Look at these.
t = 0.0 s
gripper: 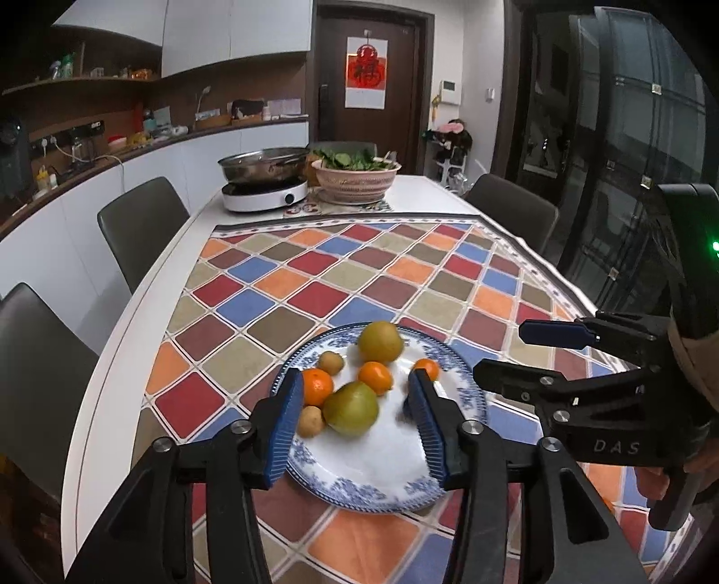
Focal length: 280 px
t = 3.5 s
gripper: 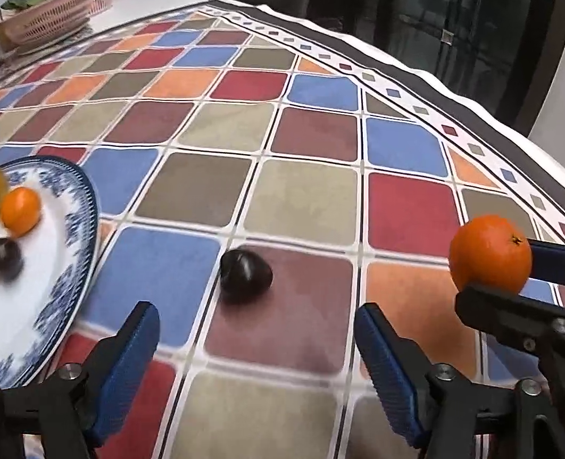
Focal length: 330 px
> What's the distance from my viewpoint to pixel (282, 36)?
40.5 cm.
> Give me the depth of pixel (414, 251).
18.6 cm.
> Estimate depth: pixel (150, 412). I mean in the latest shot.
12.5 cm.
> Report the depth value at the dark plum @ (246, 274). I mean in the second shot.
15.1 cm.
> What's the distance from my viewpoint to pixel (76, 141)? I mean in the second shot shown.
24.9 cm.
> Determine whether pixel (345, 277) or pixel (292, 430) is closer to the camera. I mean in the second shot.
Pixel (292, 430).
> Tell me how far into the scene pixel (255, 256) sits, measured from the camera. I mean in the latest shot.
15.6 cm.
